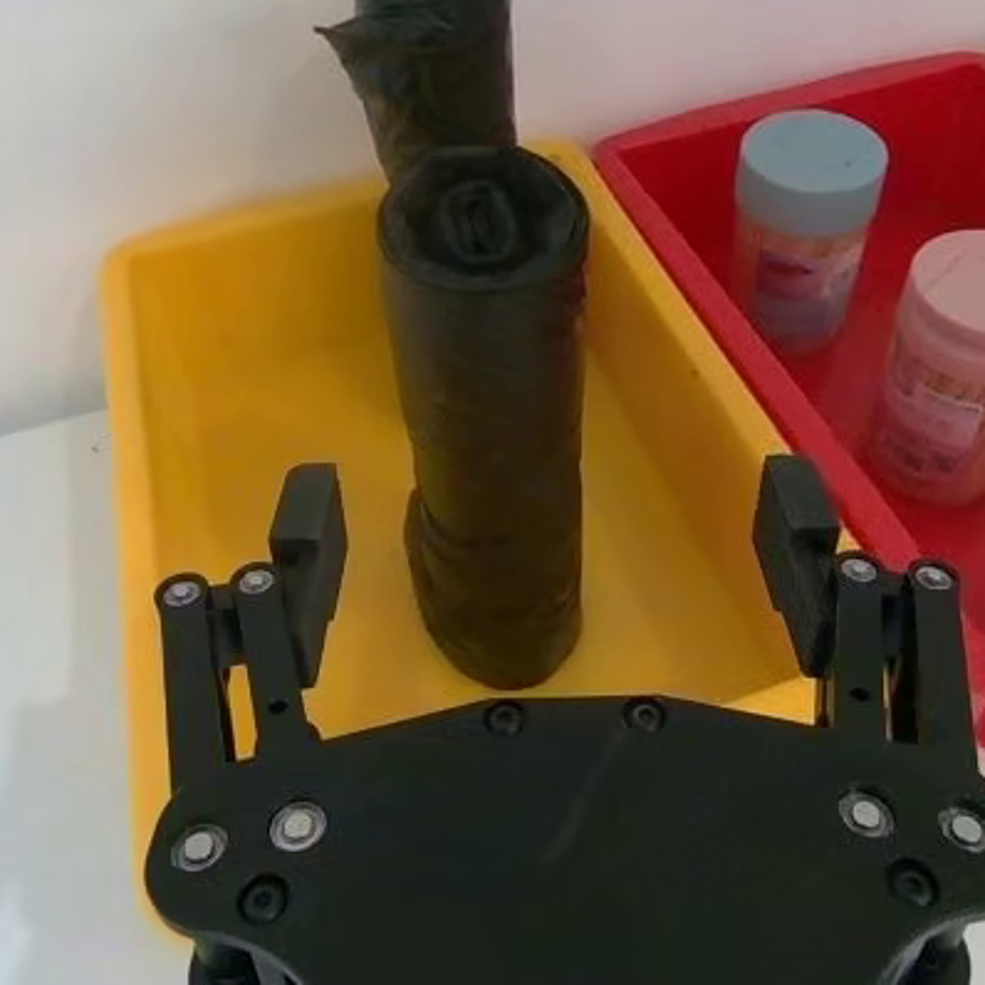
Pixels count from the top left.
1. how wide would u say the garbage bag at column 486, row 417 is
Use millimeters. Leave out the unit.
39
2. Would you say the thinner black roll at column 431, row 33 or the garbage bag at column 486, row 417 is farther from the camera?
thinner black roll
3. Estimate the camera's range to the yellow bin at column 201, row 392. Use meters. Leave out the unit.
0.386
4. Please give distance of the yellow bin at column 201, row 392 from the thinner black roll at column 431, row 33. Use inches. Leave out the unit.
7.4
